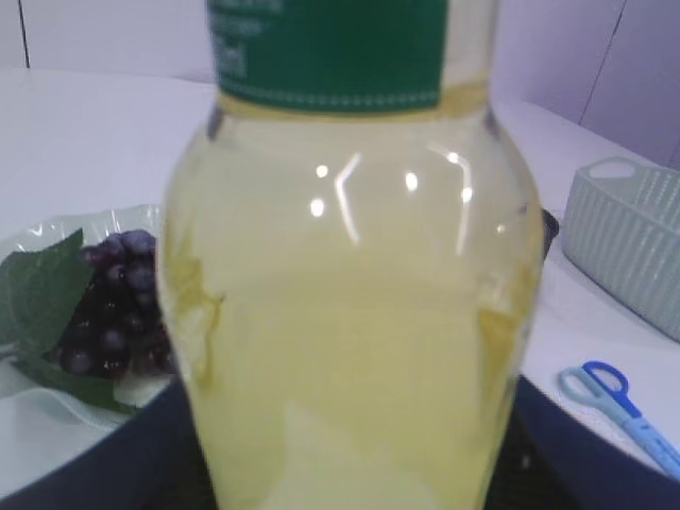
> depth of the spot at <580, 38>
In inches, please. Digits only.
44.3
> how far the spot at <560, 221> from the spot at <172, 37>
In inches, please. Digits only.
27.9
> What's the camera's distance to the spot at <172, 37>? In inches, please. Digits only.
36.2
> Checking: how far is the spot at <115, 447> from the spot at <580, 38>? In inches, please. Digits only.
49.8
